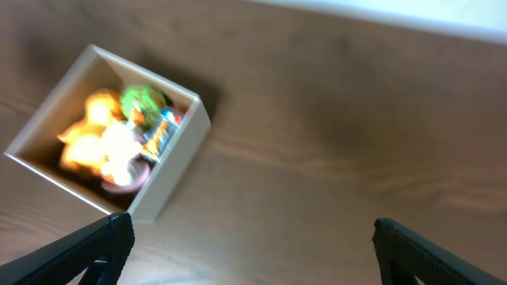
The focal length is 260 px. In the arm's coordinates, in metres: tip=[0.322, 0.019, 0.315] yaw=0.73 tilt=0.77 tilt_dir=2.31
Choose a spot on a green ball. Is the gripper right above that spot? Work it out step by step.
Green ball: pixel (141, 95)
Where the gripper would land: (253, 234)
Offset right in the picture ≈ -0.170 m
Offset up in the picture ≈ 0.195 m
Picture right, in the arm's axes = (cos(yaw), sin(yaw)) = (cos(0.73), sin(0.73)) = (0.745, 0.667)
Picture up, in the arm's axes = (-sin(yaw), cos(yaw)) = (-0.667, 0.745)
Move = offset right × picture right + offset up × picture up = -0.170 × (0.745, 0.667) + 0.195 × (-0.667, 0.745) = (-0.257, 0.032) m
New position = tip + move = (0.322, 0.019) + (-0.257, 0.032) = (0.065, 0.051) m
Length of the move = √((-0.257)² + 0.032²) = 0.259 m
Lined up (within 0.02 m)? 0.259 ≥ 0.02, so no
